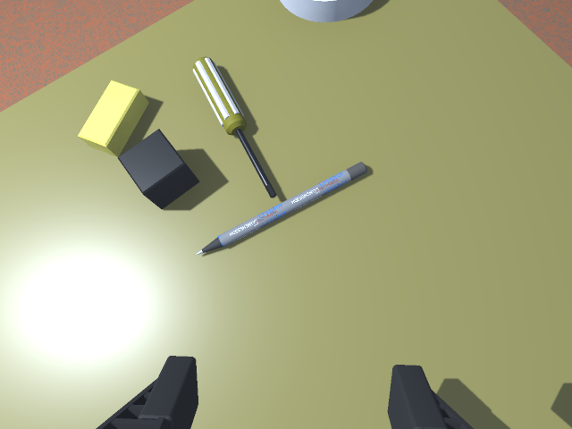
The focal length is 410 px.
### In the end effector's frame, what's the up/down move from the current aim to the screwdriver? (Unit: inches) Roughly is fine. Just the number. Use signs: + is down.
-3

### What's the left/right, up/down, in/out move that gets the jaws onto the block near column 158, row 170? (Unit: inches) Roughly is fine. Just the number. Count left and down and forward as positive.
[4, -1, 7]

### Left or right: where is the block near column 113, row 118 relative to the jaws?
left

